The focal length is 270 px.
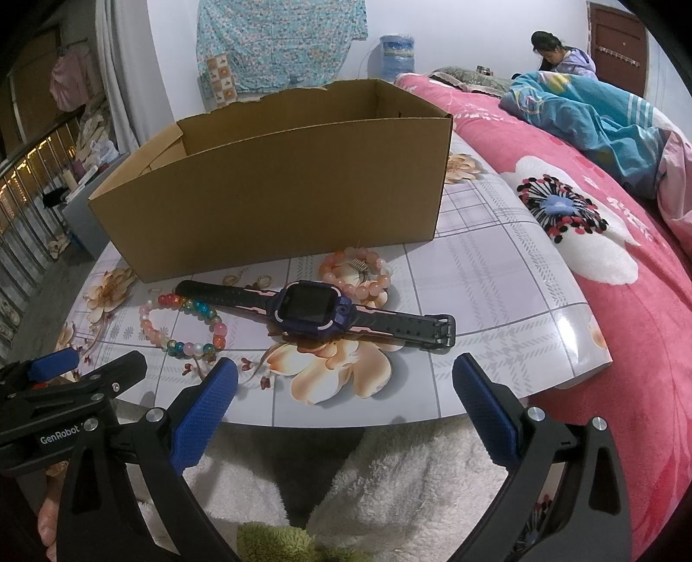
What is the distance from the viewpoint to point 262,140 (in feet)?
0.474

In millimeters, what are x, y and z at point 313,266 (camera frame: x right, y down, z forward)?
(-24, -17, 222)

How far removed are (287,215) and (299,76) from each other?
214.2 centimetres

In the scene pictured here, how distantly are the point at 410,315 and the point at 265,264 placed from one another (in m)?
0.131

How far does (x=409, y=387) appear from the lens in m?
0.151

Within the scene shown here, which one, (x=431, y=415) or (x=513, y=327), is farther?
(x=513, y=327)

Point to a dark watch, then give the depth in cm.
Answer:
(311, 307), 17.8 cm

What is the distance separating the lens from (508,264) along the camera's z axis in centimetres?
19.1

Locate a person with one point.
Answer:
(558,56)

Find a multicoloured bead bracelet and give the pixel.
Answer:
(183,324)

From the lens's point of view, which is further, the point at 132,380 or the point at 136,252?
the point at 136,252

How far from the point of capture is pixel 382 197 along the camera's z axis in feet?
0.619

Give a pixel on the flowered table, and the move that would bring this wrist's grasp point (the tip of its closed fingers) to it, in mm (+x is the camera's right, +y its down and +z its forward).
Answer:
[489,281], offset (114, -40, 58)

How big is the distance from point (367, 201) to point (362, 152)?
4.1 centimetres

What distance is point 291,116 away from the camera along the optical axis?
31.3 centimetres

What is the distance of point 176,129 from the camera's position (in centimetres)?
27.3

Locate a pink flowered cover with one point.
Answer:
[606, 242]

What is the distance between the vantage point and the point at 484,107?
47.3 centimetres

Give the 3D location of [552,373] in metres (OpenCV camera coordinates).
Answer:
(0.139, 0.058, 0.128)

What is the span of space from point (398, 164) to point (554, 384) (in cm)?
18.3

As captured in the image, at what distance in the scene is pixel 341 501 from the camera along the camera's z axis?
0.170 meters

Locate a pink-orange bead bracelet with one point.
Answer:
[357,277]

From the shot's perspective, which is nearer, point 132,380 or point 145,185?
point 132,380
